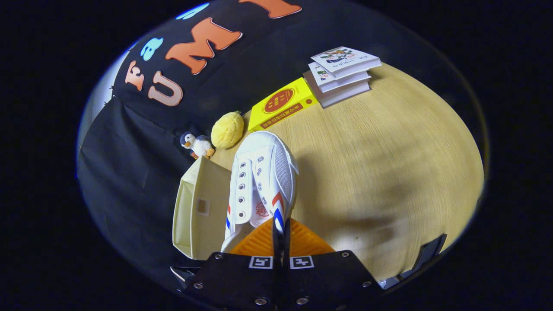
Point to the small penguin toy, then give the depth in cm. 198,146, 69.7 cm
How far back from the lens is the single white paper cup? Not found
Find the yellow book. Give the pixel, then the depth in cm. 283,108, 43.4 cm
